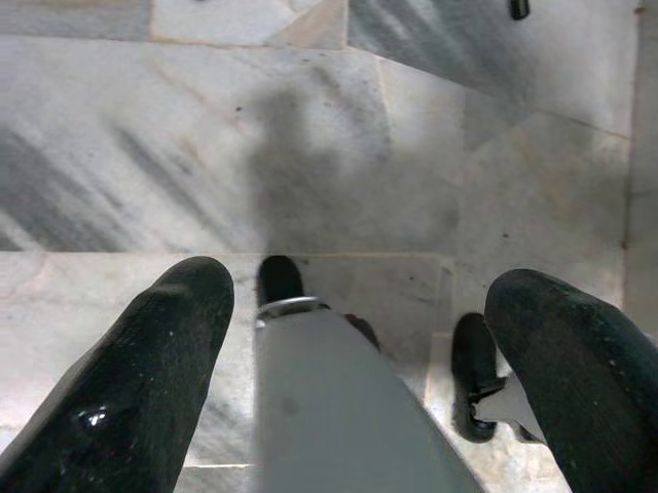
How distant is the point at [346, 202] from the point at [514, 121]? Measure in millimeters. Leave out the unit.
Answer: 309
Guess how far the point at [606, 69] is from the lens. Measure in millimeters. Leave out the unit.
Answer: 700
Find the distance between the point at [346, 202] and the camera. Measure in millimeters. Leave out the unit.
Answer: 642
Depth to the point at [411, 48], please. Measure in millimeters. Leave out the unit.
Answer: 659
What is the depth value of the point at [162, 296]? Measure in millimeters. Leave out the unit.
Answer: 75
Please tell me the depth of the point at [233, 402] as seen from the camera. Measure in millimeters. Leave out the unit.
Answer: 618
